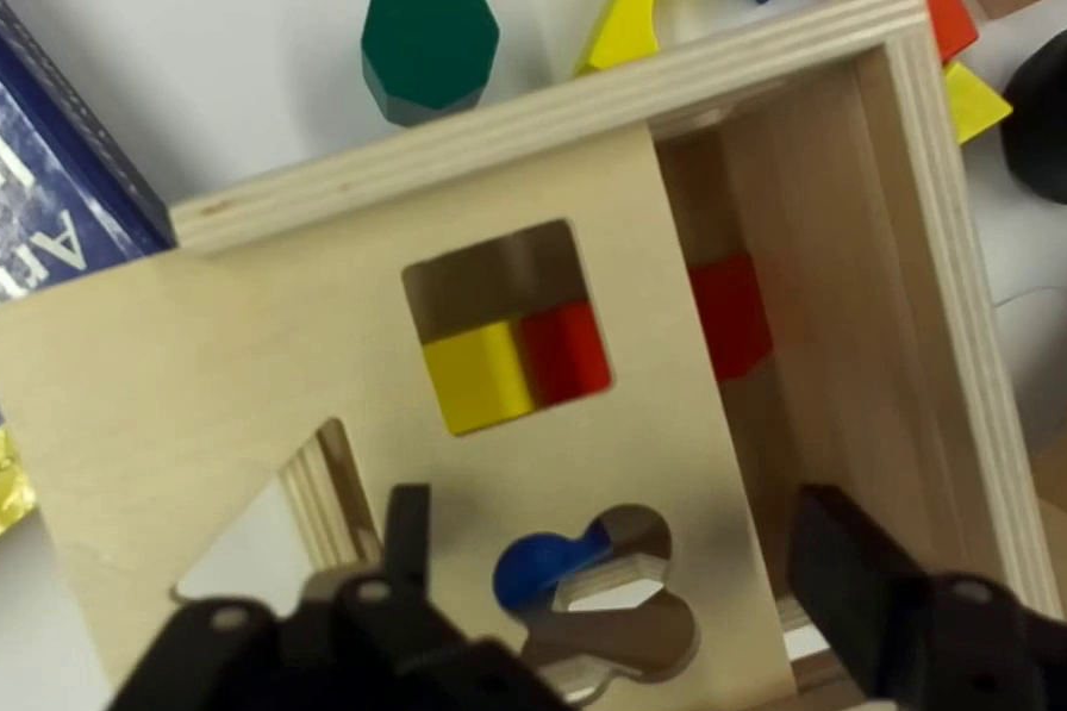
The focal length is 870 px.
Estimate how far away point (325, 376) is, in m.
0.160
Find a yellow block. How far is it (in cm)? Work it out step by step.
Location: (979, 108)
Edge pixels: (949, 64), (987, 129)
Span in the image = √((987 - 949)² + (129 - 64)²) = 75 px
True span ≈ 2.4 cm
Depth = focal length × true span / span in the image = 870 × 2.4 / 75 = 27.8 cm
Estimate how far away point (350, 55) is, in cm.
28.8
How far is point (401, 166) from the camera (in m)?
0.143
